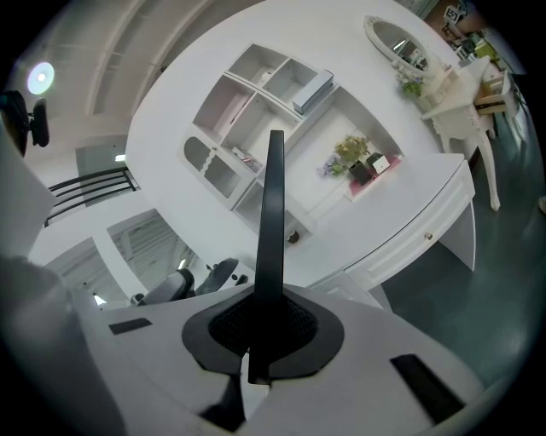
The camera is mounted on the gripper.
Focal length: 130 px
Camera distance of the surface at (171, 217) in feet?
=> 4.8 feet
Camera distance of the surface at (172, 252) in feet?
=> 11.4 feet
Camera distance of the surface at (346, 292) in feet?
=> 1.4 feet
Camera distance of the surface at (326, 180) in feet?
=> 2.9 feet
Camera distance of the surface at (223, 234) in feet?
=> 4.3 feet
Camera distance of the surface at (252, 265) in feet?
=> 4.4 feet
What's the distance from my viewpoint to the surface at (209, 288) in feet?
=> 2.6 feet
